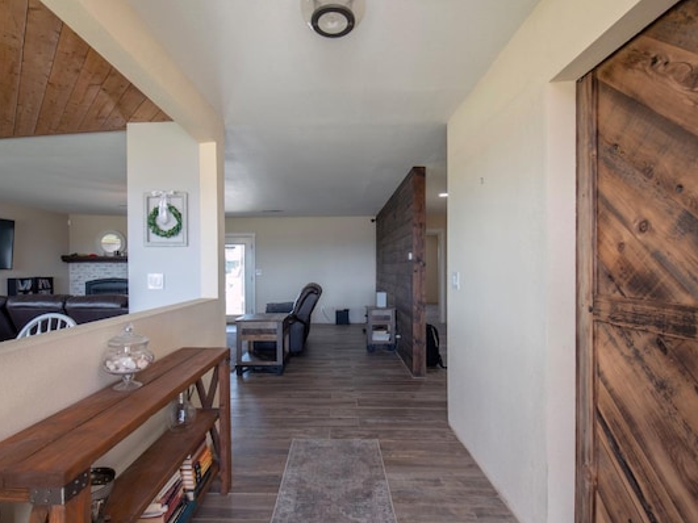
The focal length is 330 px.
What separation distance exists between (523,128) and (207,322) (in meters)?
2.18

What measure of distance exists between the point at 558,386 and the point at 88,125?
347 cm

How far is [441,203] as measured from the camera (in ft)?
19.8

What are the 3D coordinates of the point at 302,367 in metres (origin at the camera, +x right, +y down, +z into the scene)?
(-0.59, 1.33, 4.05)

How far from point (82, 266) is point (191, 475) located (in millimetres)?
7021

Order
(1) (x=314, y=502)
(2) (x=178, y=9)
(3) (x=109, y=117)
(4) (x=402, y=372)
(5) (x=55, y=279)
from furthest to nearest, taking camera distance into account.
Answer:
(5) (x=55, y=279), (4) (x=402, y=372), (3) (x=109, y=117), (1) (x=314, y=502), (2) (x=178, y=9)

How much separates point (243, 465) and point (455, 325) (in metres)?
1.72

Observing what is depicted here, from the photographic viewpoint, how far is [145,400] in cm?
110

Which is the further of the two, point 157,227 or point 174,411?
point 157,227

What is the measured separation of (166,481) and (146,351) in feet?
1.74

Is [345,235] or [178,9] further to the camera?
[345,235]

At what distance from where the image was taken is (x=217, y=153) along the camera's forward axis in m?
2.45

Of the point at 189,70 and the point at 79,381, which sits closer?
the point at 79,381

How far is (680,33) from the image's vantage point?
1062 mm

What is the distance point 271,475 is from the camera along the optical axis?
6.37 feet

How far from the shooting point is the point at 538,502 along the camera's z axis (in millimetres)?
1492

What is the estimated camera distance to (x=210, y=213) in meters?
2.42

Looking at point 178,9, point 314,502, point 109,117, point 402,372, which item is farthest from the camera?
point 402,372

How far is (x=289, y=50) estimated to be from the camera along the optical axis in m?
1.72

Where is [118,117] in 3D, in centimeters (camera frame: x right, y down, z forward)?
(-175, -108, 241)

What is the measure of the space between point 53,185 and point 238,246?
11.5ft

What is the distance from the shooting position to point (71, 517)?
0.71m

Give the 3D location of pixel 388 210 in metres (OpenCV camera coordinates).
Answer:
(0.65, -0.85, 5.69)
